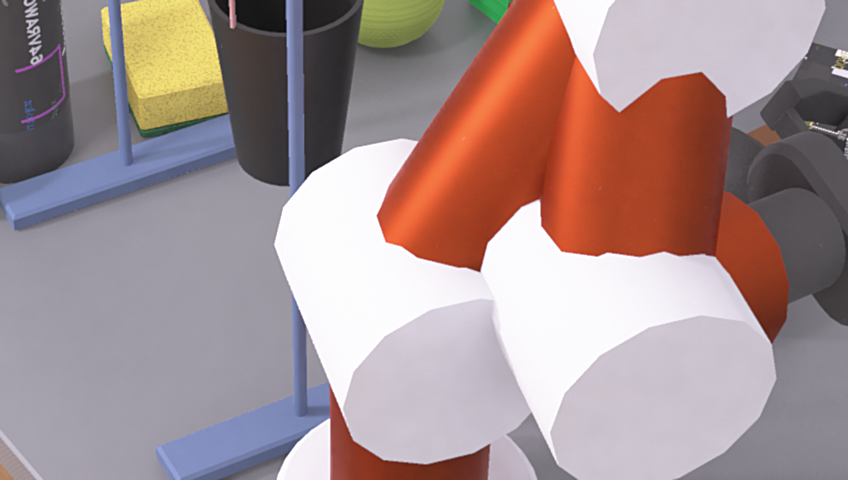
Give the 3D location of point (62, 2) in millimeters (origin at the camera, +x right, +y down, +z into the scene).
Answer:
(-241, -158, 1576)

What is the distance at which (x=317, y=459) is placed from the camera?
4.063 feet

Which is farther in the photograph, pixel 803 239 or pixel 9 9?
pixel 9 9

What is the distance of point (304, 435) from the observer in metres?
1.284

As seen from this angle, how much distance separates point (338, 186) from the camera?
1.118m

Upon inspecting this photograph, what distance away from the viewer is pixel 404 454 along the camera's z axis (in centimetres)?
111.1

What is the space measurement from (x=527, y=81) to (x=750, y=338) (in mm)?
147

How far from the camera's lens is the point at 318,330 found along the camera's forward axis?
1.101 metres

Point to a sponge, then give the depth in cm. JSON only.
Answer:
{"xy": [168, 65], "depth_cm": 147.4}

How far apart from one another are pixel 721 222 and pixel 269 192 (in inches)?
17.41

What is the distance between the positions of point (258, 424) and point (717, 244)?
0.335m

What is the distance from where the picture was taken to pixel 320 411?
4.247ft

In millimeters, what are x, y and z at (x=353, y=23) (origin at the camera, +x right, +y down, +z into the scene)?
(-36, -110, 1205)

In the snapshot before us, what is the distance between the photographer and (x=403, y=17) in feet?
4.937

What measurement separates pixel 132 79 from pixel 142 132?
3.4cm

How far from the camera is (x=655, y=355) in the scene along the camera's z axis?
999mm

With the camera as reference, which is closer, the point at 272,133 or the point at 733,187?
the point at 272,133

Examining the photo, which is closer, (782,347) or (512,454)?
(512,454)
